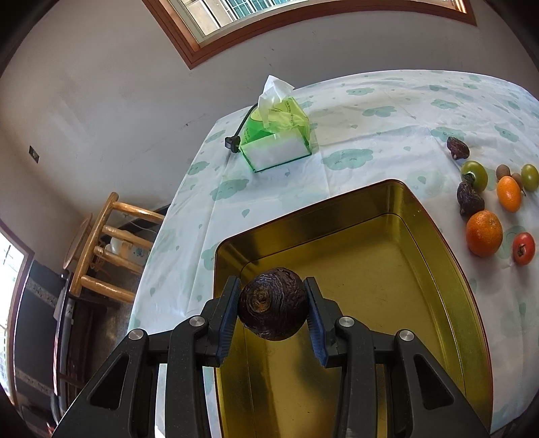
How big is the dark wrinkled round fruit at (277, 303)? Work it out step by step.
True size ≈ 3.8 cm
Edge pixels: (245, 327), (304, 284)
Apparent size = √((304 - 245)² + (327 - 284)²) = 73 px
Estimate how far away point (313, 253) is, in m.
0.196
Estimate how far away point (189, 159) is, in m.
1.107
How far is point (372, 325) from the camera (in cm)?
13.7
